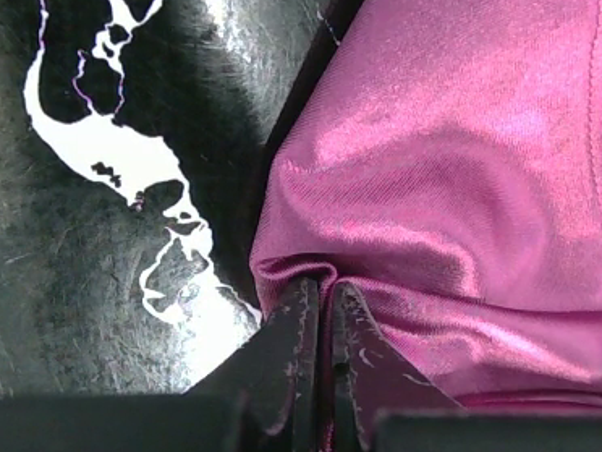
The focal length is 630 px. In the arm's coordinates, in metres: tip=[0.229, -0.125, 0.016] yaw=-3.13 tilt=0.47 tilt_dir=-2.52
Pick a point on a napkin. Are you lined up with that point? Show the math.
Napkin: pixel (547, 109)
Going straight down, the gripper lands at: (319, 273)
Gap right in the image: about 0.054 m
Gap up in the image: about 0.037 m
Image right, in the arm's axes = (cos(yaw), sin(yaw)) = (cos(-3.13), sin(-3.13)) = (-1.000, -0.012)
Image up, in the arm's axes = (-sin(yaw), cos(yaw)) = (0.012, -1.000)
Move = gap right * image right + gap up * image up = 0.054 * (-1.000, -0.012) + 0.037 * (0.012, -1.000) = (-0.054, -0.038) m
Target = tip + move = (0.229, -0.125) + (-0.054, -0.038) = (0.175, -0.163) m
Distance to move = sqrt((-0.054)^2 + (-0.038)^2) = 0.066 m
Lined up (within 0.02 m)? 0.066 >= 0.02, so no
